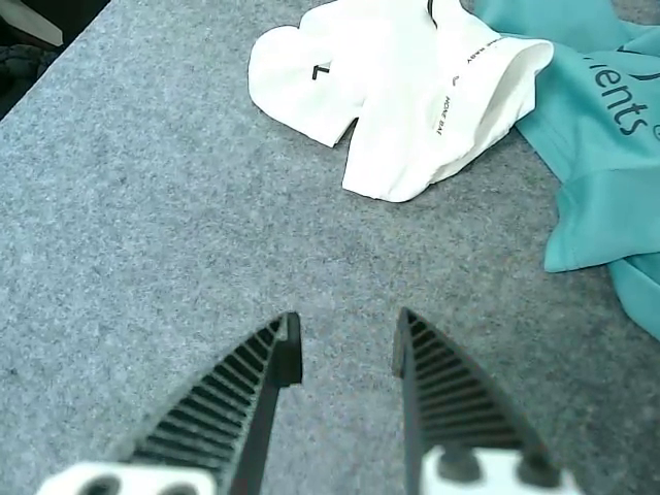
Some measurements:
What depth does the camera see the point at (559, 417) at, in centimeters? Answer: 25.0 centimeters
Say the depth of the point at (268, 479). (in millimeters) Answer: 257 millimeters
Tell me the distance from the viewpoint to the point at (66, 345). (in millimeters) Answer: 299 millimeters
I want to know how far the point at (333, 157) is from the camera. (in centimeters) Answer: 32.3 centimeters
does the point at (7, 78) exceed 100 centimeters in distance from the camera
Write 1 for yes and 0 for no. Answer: 0
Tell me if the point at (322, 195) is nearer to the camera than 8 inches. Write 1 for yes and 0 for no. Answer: 0
